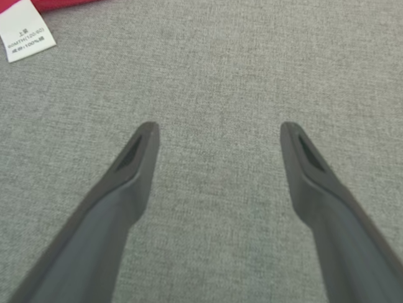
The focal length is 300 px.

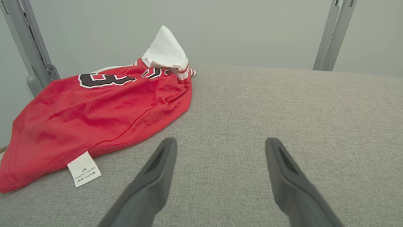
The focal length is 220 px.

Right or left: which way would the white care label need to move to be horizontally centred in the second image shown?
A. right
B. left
A.
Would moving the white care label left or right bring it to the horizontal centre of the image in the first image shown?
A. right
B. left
A.
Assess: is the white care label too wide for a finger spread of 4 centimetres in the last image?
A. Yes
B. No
B.
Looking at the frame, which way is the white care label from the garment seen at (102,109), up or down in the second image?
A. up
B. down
B.
